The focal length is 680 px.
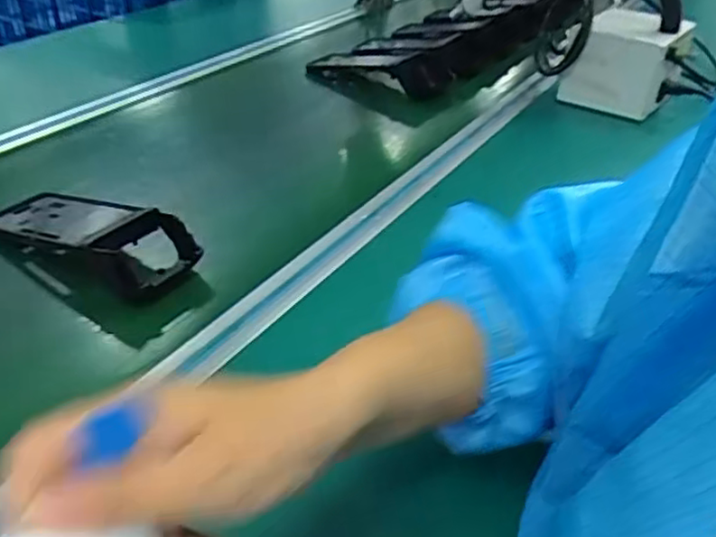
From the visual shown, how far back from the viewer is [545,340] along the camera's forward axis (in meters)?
0.34

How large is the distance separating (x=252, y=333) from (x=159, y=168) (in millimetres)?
341

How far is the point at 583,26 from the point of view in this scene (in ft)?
2.80

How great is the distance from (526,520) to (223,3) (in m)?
1.01

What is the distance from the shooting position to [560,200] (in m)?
0.37

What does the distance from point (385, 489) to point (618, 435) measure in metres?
0.16

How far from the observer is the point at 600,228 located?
1.086 ft

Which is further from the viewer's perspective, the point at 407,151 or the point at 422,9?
the point at 422,9

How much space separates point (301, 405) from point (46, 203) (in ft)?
1.65

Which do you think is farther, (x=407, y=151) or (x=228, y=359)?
(x=407, y=151)

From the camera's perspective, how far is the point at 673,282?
24.2cm

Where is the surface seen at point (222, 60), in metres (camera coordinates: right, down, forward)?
(-0.204, -0.314, 1.031)

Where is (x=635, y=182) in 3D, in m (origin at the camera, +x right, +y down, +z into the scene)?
(0.138, -0.042, 0.337)

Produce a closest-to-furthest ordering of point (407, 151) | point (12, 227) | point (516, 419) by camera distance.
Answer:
point (516, 419), point (12, 227), point (407, 151)

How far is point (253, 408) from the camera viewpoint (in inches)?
9.79

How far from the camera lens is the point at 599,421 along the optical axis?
296mm

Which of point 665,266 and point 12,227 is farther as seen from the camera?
point 12,227

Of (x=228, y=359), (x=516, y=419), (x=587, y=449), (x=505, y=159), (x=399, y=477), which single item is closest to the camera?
(x=587, y=449)

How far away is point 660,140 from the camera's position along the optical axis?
897 mm

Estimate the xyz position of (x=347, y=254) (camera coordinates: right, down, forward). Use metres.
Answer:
(-0.010, -0.012, 0.627)

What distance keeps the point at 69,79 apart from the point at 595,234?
1.03 metres

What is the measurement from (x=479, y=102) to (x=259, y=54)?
0.35 m

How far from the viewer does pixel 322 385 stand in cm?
27.7
